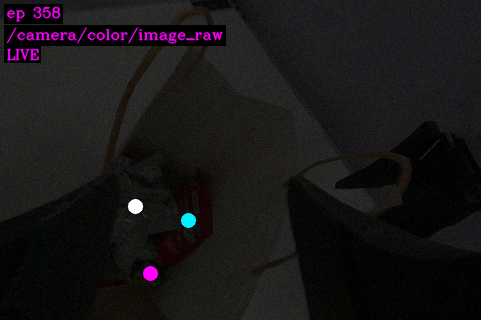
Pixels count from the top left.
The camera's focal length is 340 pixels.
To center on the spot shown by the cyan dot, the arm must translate left.
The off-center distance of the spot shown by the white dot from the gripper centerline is 83mm left.
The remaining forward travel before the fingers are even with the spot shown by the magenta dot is 48mm.
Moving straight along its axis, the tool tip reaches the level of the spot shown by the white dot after 103mm.
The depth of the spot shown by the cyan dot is 395mm.
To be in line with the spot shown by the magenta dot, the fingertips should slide 67mm left.
